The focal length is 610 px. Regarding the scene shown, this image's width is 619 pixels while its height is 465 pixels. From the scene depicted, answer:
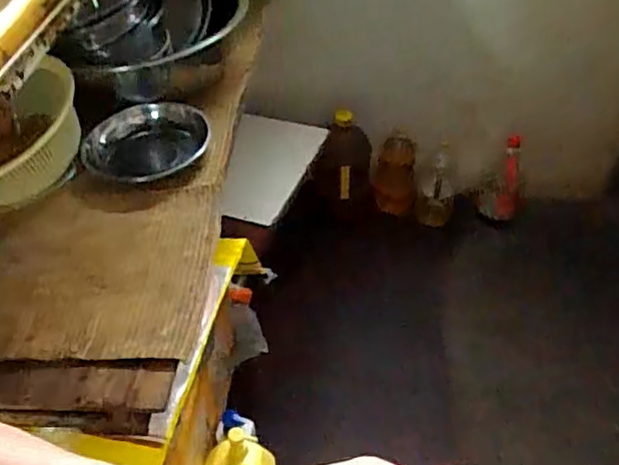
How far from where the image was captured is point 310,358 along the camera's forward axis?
89.92 inches

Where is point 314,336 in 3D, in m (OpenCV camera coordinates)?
(0.017, 0.392, 2.316)

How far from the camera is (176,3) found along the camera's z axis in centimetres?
96.2

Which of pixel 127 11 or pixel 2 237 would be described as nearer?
pixel 2 237

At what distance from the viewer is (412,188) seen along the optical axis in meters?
1.917

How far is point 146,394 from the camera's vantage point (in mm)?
619

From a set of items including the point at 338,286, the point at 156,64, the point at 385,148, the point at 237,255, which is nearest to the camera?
the point at 156,64

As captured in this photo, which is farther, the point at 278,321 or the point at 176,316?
the point at 278,321

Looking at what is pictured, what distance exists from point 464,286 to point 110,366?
154.8 cm

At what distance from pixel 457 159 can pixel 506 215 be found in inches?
9.48

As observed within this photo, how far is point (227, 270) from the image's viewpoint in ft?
3.517

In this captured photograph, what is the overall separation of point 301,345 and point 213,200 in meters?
1.546

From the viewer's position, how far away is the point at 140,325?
0.685 metres

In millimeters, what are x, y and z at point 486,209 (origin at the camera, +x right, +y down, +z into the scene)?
(547, -70, 1892)

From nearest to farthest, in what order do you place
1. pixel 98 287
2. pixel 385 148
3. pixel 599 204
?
pixel 98 287 < pixel 385 148 < pixel 599 204

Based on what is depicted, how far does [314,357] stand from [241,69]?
1481 millimetres

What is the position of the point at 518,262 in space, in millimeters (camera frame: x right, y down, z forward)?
(648, 92, 1899)

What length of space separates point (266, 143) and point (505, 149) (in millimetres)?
710

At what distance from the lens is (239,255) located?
1111mm

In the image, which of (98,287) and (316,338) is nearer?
(98,287)

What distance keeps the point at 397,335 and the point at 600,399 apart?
75.0cm

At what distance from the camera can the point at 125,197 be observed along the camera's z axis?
0.841m

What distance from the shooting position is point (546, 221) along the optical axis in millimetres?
1947
